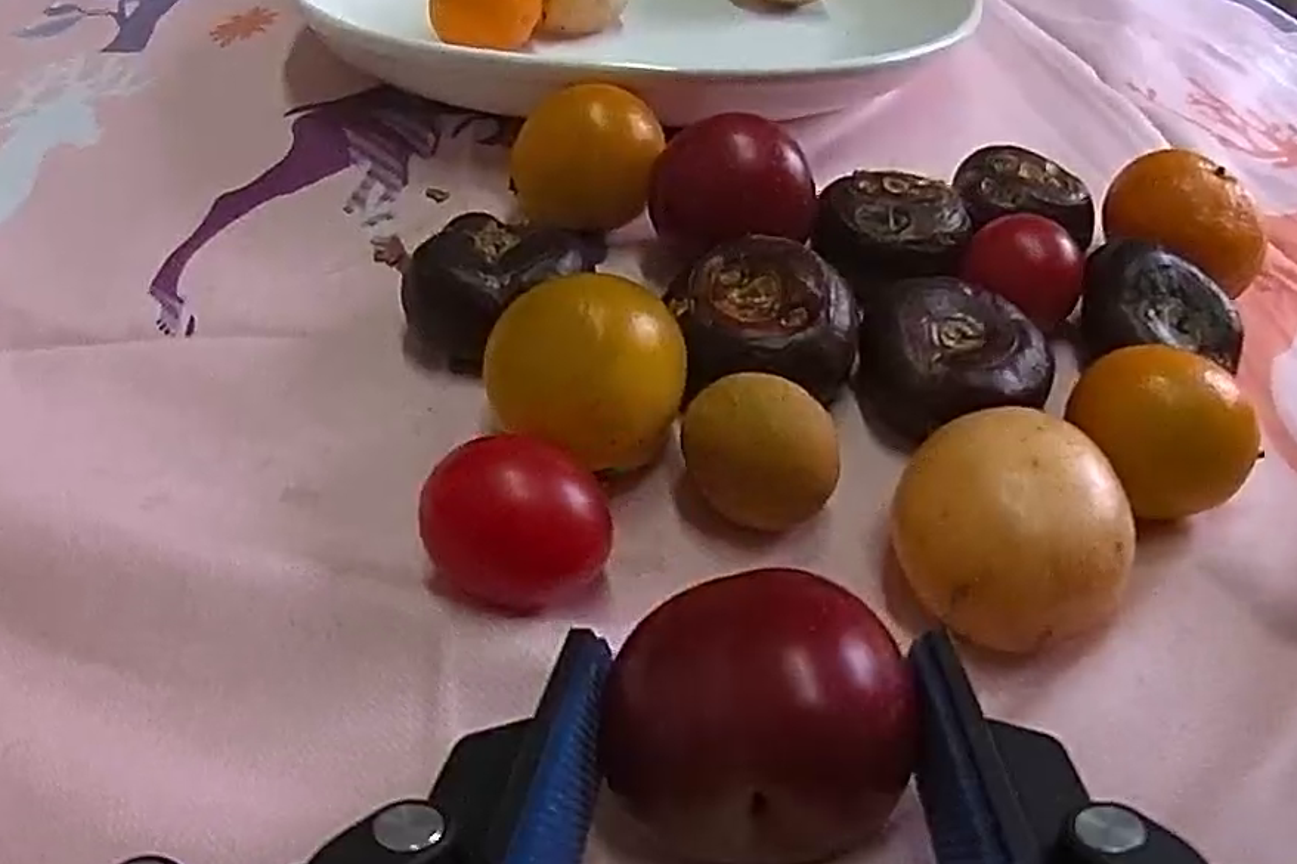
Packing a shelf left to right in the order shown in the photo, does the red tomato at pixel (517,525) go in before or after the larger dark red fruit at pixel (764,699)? Before.
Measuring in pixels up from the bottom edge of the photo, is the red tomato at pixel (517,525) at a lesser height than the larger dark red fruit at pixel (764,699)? No.
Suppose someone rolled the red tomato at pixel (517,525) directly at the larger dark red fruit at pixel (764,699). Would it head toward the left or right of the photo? Right.
